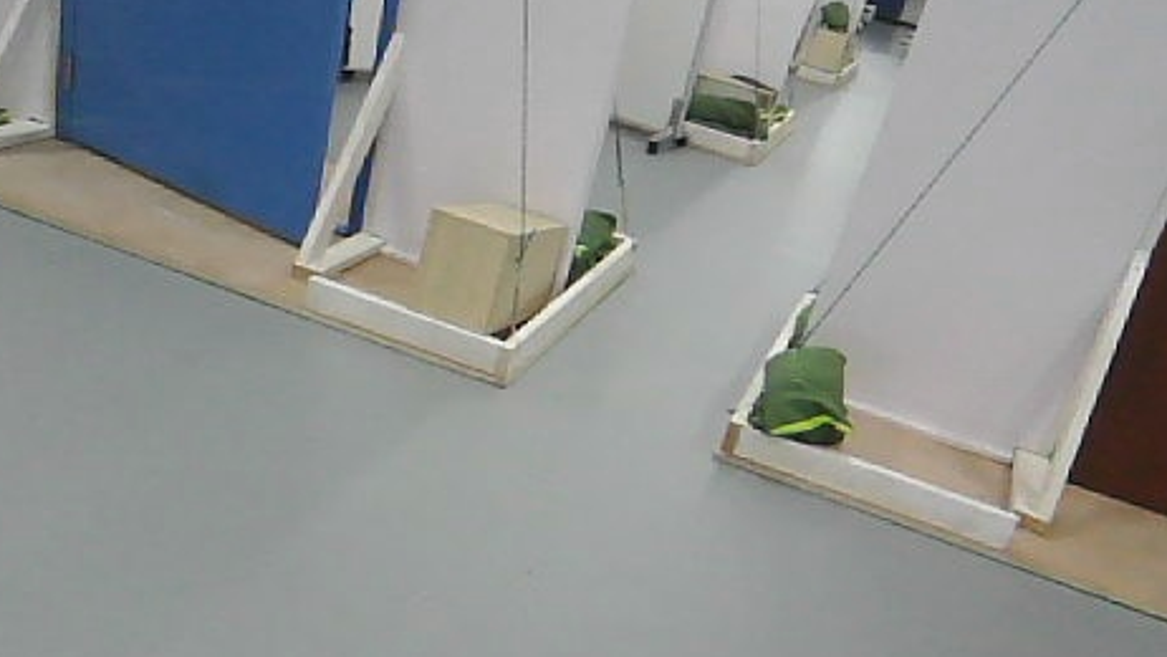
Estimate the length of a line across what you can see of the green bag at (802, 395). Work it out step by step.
True size ≈ 18.3 cm
Opposite edges: (761, 395), (842, 395)
Size in the image = 842 − 761 = 81 px
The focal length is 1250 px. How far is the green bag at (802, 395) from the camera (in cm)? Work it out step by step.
Depth = focal length × true size / size in the image = 1250 × 18.3 / 81 = 282.4 cm
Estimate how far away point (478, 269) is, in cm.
290.1
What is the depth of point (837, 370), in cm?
294.7
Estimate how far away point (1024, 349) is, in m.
3.025
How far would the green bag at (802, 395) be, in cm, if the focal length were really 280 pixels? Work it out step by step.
Depth = focal length × true size / size in the image = 280 × 18.3 / 81 = 63.3 cm
